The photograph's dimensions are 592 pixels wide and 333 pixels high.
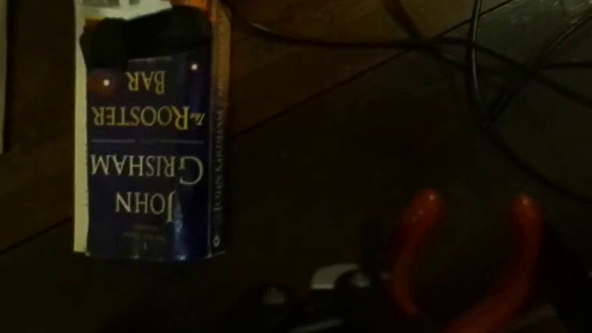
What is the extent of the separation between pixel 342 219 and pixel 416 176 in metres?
0.067

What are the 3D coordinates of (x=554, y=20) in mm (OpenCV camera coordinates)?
(189, -108, 395)

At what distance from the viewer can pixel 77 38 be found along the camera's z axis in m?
0.437

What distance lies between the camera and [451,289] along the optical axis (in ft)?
1.384

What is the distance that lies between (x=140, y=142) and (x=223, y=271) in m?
0.119

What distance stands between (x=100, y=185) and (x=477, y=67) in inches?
11.48

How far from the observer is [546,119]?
1.309ft

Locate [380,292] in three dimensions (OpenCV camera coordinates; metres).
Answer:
(0.019, 0.028, 0.121)

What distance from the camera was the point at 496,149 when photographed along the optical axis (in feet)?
1.337

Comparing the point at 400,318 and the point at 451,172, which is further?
the point at 451,172

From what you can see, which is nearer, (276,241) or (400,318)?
(400,318)

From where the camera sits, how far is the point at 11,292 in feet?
1.597

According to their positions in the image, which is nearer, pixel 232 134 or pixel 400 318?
pixel 400 318

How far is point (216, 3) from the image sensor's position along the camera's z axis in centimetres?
41.7

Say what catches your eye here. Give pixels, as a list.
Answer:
- pliers (522, 257)

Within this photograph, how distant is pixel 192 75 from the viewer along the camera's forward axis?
407 millimetres

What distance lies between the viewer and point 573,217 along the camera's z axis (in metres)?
0.401

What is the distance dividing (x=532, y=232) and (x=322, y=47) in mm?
298
